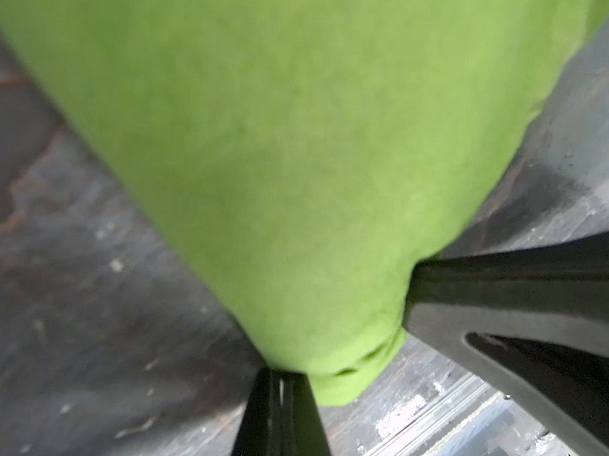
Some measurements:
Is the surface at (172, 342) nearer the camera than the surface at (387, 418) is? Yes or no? Yes
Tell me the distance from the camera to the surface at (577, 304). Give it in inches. 3.3 in
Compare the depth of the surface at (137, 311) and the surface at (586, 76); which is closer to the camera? The surface at (137, 311)
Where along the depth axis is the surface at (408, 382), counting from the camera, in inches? 6.5 in
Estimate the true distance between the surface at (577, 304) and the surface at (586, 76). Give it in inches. 2.5 in
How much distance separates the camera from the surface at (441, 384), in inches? 7.7 in
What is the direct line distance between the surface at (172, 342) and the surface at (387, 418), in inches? 5.2 in
